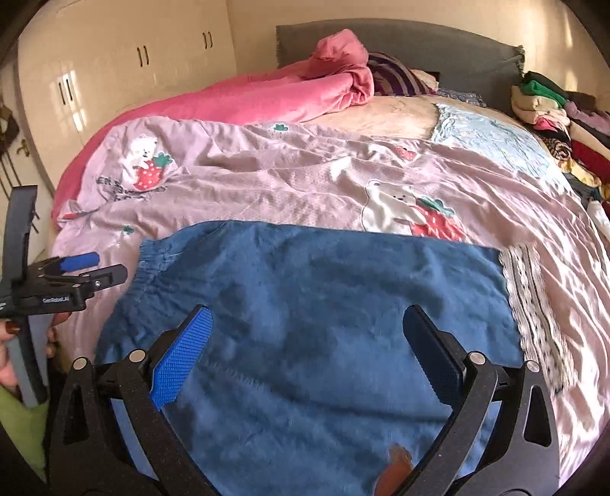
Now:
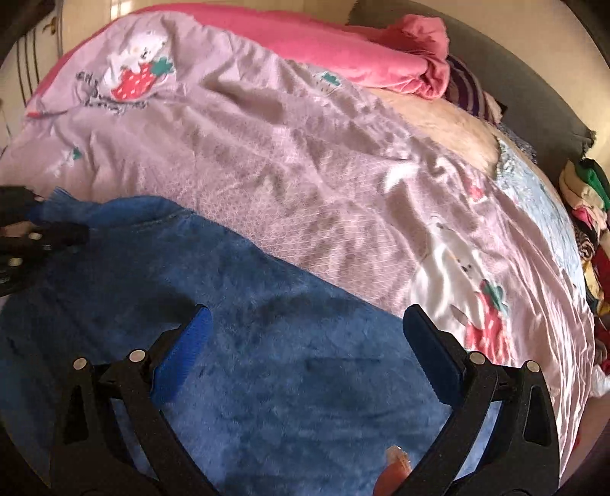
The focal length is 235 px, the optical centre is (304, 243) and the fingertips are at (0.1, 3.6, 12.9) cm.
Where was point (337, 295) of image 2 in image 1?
[317, 230]
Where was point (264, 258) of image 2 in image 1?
[275, 226]
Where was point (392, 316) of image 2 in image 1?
[353, 231]
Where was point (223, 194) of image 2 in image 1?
[244, 213]
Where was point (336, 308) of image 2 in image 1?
[317, 235]
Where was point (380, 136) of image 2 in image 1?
[325, 151]
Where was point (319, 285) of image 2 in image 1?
[305, 229]
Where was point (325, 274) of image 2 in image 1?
[309, 226]
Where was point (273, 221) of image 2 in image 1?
[274, 215]
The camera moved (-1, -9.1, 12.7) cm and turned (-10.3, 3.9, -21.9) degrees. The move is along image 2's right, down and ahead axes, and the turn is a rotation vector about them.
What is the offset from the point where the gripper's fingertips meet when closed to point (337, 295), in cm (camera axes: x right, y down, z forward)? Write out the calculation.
Same point in image 1: (317, 230)
Lens distortion: small
Corrected for the turn = (317, 230) rotated by (10.3, -3.9, 21.9) degrees = (314, 191)
Parallax in y = 191 - 295 = -104 px
Pixels from centre = 191 - 243 = -52 px
Depth = (focal length * move down - pixels from centre * move ahead) / parallax = (235 * (-9.1) - (-52) * 12.7) / (-104) = (-2138.5 - (-660.4)) / (-104) = -1478.1 / (-104) = 14.2 cm
Right of the camera = (x - centre x) * depth / focal length = (337 - 304) * 14.2 / 235 = 2.0 cm
Down from the camera = (y - centre y) * depth / focal length = (295 - 243) * 14.2 / 235 = 3.1 cm
Offset = (right, down, depth) - fingertips = (2.0, 3.1, 14.2) - (0.1, 3.6, 12.9) = (1.9, -0.5, 1.3) cm
Between the fingers? maybe
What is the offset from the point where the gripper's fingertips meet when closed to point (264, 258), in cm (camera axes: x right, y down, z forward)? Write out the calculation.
Same point in image 1: (275, 226)
Lens distortion: small
Corrected for the turn = (275, 226) rotated by (10.3, -3.9, 21.9) degrees = (275, 170)
Parallax in y = 170 - 258 = -88 px
Pixels from centre = 170 - 243 = -73 px
Depth = (focal length * move down - pixels from centre * move ahead) / parallax = (235 * (-9.1) - (-73) * 12.7) / (-88) = (-2138.5 - (-927.1)) / (-88) = -1211.4 / (-88) = 13.8 cm
Right of the camera = (x - centre x) * depth / focal length = (264 - 304) * 13.8 / 235 = -2.3 cm
Down from the camera = (y - centre y) * depth / focal length = (258 - 243) * 13.8 / 235 = 0.9 cm
Offset = (right, down, depth) - fingertips = (-2.3, 0.9, 13.8) - (0.1, 3.6, 12.9) = (-2.4, -2.7, 0.9) cm
Between the fingers? no
